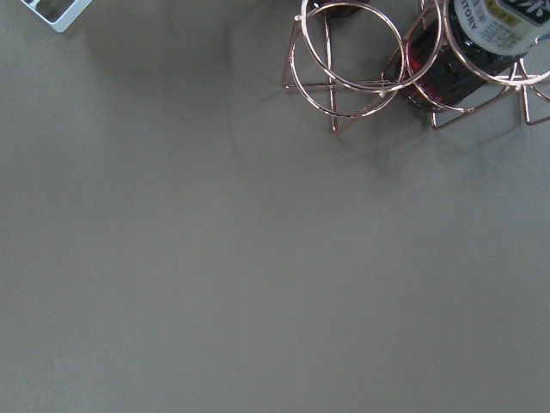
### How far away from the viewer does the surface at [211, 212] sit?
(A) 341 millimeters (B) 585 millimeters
(A)

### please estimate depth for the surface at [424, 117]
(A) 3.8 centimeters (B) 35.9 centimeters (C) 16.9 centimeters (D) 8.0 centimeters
(B)

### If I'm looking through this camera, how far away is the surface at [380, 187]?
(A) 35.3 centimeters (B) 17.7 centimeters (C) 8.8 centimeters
(A)

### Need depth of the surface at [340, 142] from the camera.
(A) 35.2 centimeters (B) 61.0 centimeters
(A)

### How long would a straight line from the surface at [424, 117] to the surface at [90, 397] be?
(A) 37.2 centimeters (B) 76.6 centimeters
(A)

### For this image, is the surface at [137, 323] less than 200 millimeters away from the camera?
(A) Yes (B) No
(B)

